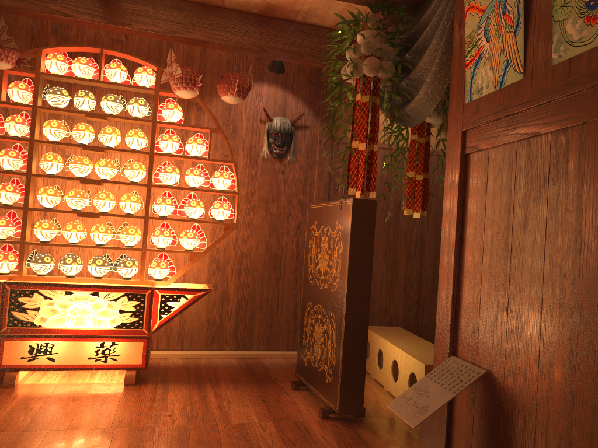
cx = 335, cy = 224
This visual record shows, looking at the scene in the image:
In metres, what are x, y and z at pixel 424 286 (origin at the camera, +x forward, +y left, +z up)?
(4.82, -0.84, -0.58)

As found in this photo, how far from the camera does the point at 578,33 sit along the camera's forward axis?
1.57m

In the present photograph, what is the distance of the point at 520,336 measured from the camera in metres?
1.77

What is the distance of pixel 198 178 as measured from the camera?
11.8ft

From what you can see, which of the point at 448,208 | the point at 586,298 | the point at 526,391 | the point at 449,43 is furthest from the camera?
the point at 449,43

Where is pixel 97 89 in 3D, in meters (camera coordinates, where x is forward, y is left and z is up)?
(4.01, 1.84, 1.05)

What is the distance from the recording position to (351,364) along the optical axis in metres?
2.86

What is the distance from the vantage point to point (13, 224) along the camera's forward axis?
332cm

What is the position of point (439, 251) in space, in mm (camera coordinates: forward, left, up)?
(4868, -984, -262)

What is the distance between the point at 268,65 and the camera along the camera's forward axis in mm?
3906

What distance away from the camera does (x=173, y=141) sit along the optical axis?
3.56 m

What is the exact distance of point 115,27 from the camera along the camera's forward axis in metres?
3.33

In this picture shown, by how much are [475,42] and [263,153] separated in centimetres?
255

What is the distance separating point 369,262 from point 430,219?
2082mm

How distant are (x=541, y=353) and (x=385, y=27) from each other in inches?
85.0

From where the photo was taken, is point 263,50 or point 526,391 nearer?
point 526,391

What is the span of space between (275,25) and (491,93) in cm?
209

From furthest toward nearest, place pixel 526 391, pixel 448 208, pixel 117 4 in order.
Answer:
pixel 117 4, pixel 448 208, pixel 526 391

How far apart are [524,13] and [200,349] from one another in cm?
346

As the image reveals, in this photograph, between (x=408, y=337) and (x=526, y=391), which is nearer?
(x=526, y=391)

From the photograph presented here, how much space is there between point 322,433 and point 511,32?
2089 mm

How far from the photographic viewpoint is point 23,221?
3.30 m

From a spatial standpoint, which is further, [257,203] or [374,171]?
[257,203]
